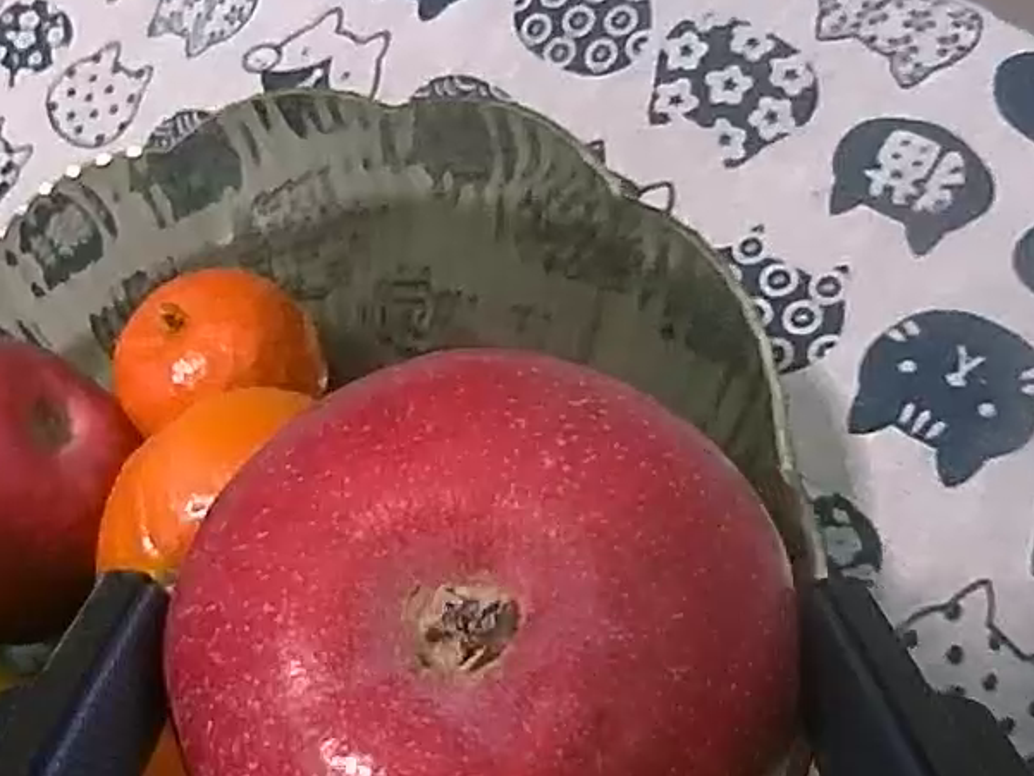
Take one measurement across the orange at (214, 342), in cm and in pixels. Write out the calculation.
Actual size ≈ 4.5 cm
Edge pixels: (113, 367), (310, 320)
Size in the image = √((310 − 113)² + (367 − 320)²) = 203 px
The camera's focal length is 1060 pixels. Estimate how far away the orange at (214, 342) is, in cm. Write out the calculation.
Depth = focal length × actual size ÷ size in the image = 1060 × 4.5 ÷ 203 = 23.5 cm
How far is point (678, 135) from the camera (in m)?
0.257
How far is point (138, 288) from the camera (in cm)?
29.0
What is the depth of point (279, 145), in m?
0.293
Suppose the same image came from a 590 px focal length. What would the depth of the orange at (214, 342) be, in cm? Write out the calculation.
Depth = focal length × actual size ÷ size in the image = 590 × 4.5 ÷ 203 = 13.1 cm
